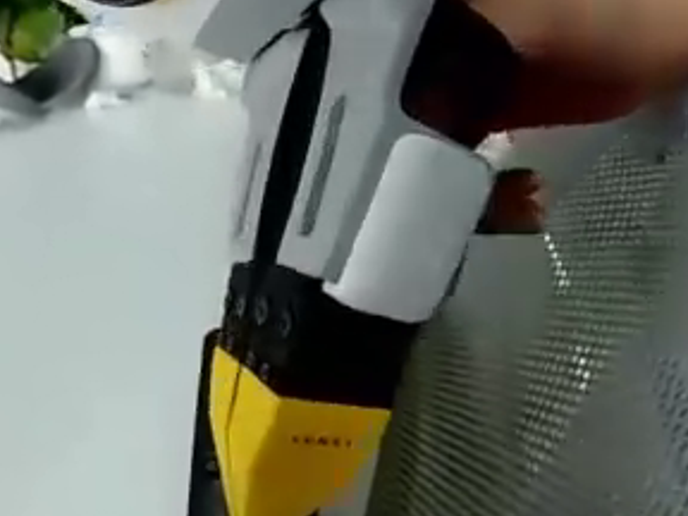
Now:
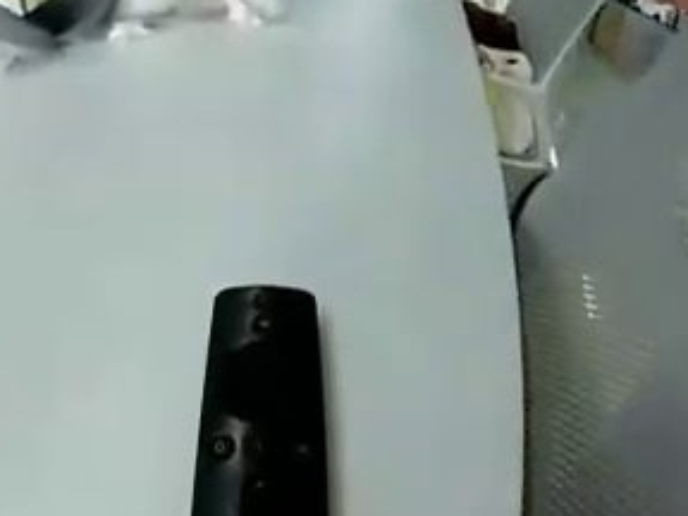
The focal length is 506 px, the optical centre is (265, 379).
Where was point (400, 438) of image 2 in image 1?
hidden
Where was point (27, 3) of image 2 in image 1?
[17, 69]
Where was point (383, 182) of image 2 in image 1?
hidden
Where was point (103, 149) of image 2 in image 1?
[54, 205]
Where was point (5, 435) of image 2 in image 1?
out of view
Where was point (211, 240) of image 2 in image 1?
[123, 282]
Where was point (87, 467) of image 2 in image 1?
out of view
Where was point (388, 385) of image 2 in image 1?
hidden
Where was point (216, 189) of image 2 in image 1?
[139, 241]
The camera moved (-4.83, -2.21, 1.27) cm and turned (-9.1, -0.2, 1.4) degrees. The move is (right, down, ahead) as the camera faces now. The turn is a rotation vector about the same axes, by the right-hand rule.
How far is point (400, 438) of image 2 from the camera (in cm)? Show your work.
In image 1: hidden, so can't triangulate
Depth by eye ≈ 16.1 cm
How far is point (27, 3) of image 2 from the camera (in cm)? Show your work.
In image 1: (17, 69)
Lens distortion: too large to triangulate
Depth by eye ≈ 43.9 cm
